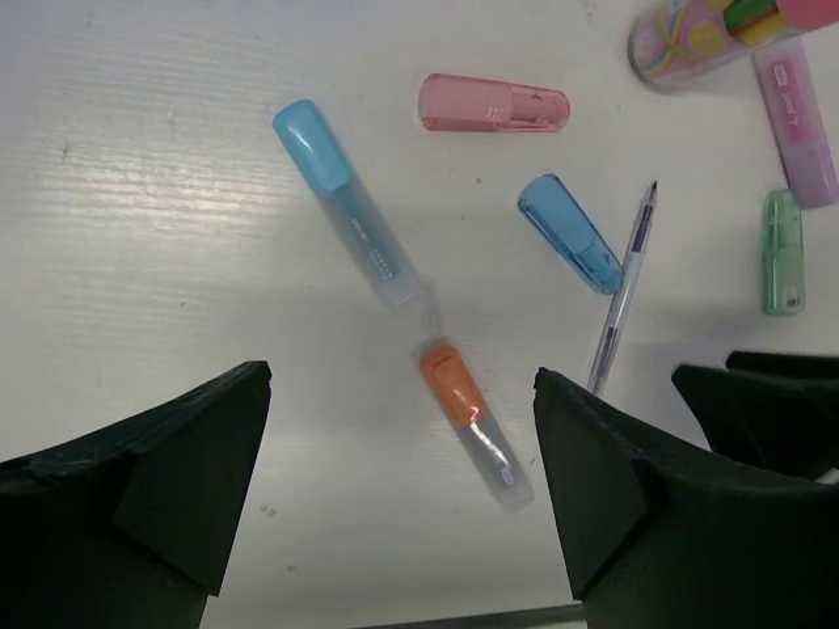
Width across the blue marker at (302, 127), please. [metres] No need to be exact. approx. 0.02 m
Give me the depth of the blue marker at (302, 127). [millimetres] approx. 249 mm
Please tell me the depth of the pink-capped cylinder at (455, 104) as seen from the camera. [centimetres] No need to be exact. approx. 27 cm
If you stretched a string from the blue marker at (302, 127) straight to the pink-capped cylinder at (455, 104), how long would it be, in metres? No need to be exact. approx. 0.08 m
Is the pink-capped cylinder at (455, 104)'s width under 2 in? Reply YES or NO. YES
